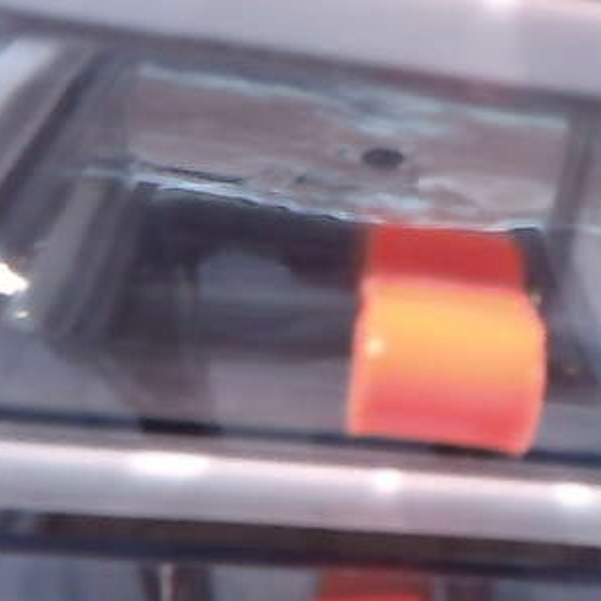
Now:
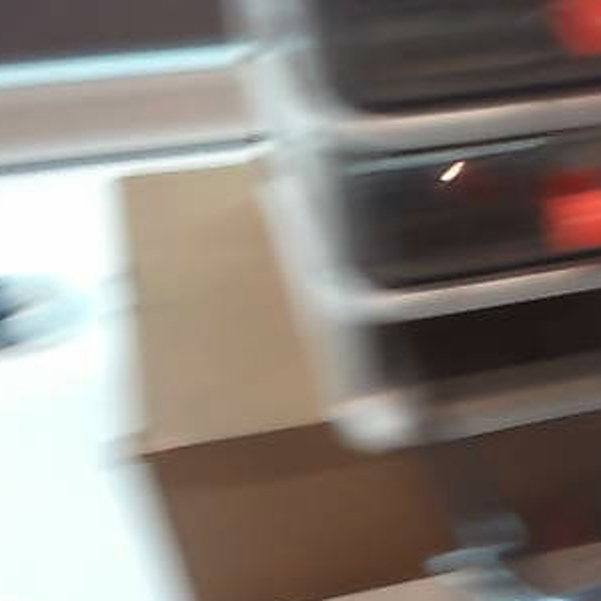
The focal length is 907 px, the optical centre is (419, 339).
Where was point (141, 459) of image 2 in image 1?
out of view
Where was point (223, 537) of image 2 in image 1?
out of view
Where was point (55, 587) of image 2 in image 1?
out of view
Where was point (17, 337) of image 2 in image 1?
out of view
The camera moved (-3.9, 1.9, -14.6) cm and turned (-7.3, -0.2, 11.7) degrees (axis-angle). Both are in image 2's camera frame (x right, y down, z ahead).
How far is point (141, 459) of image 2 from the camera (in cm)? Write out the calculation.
In image 1: out of view, so can't triangulate
Depth ≈ 27.8 cm
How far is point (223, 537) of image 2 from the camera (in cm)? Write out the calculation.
In image 1: out of view, so can't triangulate
Depth ≈ 30.4 cm
